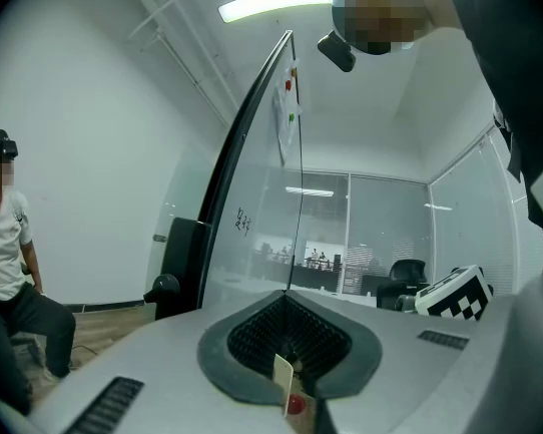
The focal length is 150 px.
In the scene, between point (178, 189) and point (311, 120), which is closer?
point (178, 189)

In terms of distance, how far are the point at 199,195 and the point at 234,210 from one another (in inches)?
94.35

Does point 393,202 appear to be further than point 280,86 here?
Yes

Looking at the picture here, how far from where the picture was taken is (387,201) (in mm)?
1713

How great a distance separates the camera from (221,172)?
149 millimetres

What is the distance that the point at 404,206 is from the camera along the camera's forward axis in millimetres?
1621

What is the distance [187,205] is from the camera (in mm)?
2093

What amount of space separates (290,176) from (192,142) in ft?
7.197

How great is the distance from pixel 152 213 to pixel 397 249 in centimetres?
311.1

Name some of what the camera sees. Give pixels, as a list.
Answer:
- white wall [88,141]
- glass partition [368,232]
- ceiling light strip [279,3]

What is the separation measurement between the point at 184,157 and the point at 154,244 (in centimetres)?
123.9

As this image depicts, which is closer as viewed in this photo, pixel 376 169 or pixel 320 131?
pixel 376 169

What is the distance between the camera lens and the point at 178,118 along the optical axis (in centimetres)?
175.2

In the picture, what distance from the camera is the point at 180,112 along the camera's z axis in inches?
68.97

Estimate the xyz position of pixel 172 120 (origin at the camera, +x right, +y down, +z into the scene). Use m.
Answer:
(-1.351, -1.288, 1.671)

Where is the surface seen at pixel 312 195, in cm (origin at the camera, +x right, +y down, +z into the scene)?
(56.6, -29.8, 205.5)

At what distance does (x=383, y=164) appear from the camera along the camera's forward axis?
1793mm

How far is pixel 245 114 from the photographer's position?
17.2 centimetres
